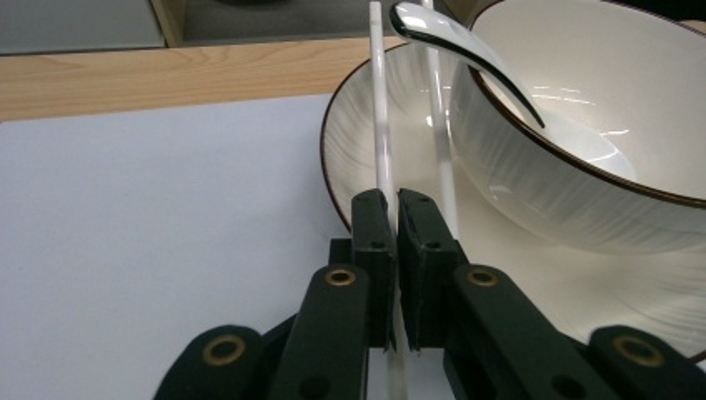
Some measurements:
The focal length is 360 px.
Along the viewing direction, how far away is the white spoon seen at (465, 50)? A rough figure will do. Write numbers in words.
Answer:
Four inches
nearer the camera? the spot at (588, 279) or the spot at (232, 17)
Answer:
The spot at (588, 279)
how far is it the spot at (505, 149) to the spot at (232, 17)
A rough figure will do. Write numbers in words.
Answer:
Sixty-one inches
